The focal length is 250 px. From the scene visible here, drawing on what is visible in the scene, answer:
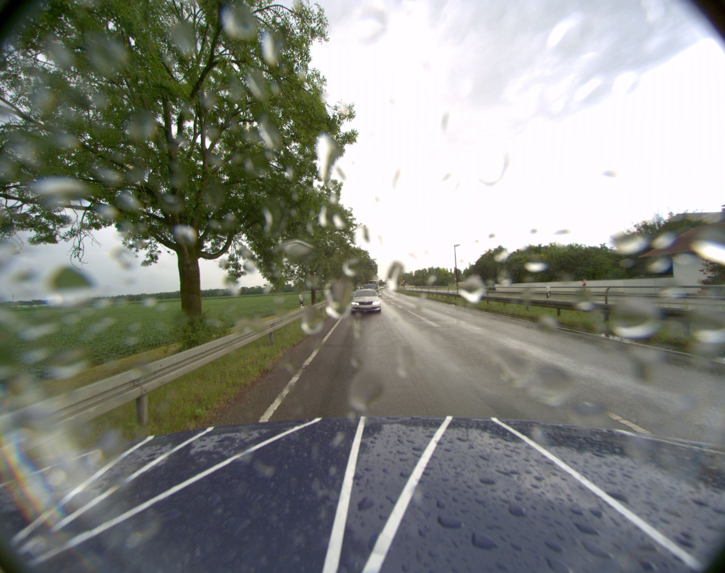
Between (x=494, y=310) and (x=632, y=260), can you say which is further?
(x=632, y=260)

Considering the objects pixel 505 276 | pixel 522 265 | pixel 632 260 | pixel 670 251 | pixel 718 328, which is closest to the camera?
pixel 718 328

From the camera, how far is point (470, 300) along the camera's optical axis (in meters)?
20.3

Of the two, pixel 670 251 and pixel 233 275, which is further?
pixel 670 251

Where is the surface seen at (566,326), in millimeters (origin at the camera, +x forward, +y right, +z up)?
(8759, 6960, -1267)

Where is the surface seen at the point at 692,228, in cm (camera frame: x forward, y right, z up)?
(2032, 2619, 487)

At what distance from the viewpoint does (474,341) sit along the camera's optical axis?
7.22m

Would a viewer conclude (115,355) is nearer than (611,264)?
Yes

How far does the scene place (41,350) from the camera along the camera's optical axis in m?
14.5

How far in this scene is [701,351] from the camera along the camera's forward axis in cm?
538

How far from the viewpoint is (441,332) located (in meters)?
8.90

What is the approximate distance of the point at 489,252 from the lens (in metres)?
47.4

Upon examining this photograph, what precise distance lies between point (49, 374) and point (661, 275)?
38.1 metres

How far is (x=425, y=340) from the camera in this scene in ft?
24.7

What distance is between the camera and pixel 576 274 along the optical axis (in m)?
23.6

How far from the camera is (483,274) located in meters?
43.5

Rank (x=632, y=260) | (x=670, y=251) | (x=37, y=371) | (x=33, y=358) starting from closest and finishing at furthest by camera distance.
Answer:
(x=37, y=371), (x=33, y=358), (x=670, y=251), (x=632, y=260)

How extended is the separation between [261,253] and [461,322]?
450 inches

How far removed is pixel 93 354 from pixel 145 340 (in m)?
3.17

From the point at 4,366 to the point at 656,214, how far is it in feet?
146

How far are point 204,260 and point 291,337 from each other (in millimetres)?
4714

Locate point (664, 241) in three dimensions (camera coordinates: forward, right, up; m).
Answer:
(21.56, 25.44, 4.08)

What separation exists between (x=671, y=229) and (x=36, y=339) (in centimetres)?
5206
